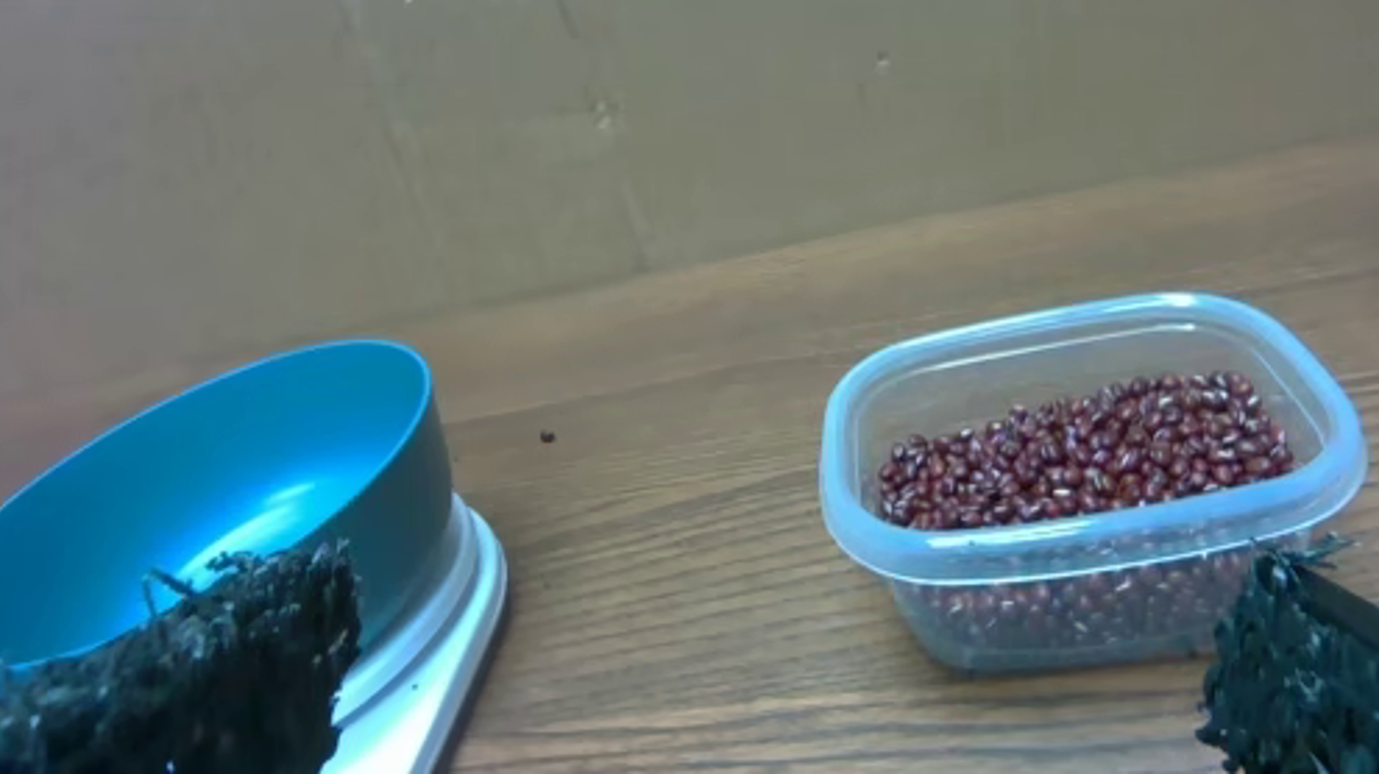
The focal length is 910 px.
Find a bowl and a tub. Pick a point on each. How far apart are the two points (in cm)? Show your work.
Bowl: at (193, 510), depth ≈ 37.4 cm
Tub: at (1099, 580), depth ≈ 25.0 cm
Gap across the image ≈ 33.6 cm
Depth gap = 37.4 − 25.0 = 12.4 cm
Straight-line distance = √(gap across the image² + depth gap²) = √(33.6² + 12.4²) = 35.8 cm
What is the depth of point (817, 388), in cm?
46.4
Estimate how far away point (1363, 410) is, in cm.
35.7
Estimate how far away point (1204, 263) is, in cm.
48.4
